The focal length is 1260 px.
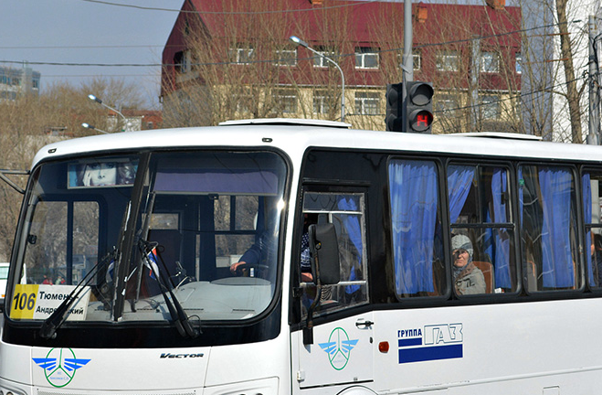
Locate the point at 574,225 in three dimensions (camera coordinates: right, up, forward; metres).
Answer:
(2.36, -0.24, 10.89)

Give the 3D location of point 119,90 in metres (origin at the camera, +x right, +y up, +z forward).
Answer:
(-11.23, 6.58, 78.35)

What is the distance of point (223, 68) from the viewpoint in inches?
1832

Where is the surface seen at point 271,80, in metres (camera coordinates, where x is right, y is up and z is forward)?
(-1.08, 4.31, 46.84)

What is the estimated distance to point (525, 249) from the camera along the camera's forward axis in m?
10.3

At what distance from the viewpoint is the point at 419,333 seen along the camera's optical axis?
917 cm

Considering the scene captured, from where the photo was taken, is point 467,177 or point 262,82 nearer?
point 467,177

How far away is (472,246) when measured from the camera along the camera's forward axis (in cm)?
983

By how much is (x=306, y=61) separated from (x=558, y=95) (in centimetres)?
1244

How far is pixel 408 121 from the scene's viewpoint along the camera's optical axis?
57.3 feet

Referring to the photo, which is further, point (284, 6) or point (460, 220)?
point (284, 6)

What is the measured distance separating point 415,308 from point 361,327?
0.62 meters

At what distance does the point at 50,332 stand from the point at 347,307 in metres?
2.00

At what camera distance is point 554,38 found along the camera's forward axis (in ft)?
128

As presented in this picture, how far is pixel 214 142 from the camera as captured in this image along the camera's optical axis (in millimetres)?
8536

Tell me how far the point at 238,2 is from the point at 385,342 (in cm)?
3989

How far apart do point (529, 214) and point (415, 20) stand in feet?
136

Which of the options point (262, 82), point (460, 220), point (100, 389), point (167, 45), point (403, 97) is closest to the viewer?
point (100, 389)

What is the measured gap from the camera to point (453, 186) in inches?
386

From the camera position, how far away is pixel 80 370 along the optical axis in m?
8.22

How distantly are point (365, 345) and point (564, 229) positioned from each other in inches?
111

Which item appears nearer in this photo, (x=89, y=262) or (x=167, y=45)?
(x=89, y=262)

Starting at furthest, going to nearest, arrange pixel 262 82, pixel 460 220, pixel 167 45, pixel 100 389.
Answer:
pixel 167 45 > pixel 262 82 > pixel 460 220 > pixel 100 389
